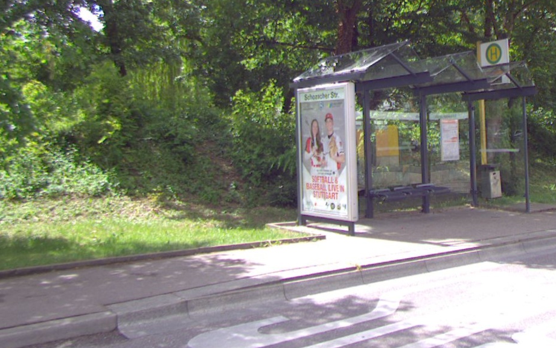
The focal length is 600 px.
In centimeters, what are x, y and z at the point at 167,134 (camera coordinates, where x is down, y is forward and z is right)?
(-88, 1403, -246)

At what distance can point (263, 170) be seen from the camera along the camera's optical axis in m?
13.8

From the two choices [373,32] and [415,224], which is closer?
[415,224]

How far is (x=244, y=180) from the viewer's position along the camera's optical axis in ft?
46.4

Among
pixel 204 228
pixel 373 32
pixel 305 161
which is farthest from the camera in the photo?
pixel 373 32

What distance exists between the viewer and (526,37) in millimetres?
19162

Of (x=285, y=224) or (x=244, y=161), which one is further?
(x=244, y=161)

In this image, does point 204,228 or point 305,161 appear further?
point 204,228

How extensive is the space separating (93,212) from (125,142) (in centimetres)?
319

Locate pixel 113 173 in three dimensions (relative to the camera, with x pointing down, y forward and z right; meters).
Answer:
(-0.04, 12.79, -3.30)

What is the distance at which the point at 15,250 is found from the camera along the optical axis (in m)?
7.93

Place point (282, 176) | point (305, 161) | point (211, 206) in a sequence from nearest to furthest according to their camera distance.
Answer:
point (305, 161)
point (211, 206)
point (282, 176)

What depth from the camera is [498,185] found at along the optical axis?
41.0 feet

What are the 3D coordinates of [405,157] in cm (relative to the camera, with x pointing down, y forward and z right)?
(-45, 1785, 389)

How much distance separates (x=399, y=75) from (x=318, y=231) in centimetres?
291

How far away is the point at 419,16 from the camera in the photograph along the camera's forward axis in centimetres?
1501

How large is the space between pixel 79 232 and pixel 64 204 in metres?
1.84

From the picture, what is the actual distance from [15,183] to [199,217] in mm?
3331

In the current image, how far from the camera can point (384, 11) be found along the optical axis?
1663cm

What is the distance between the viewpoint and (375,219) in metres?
10.5

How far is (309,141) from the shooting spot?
9.67 m

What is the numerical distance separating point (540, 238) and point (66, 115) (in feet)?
35.7

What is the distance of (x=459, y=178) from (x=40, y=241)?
34.7 feet
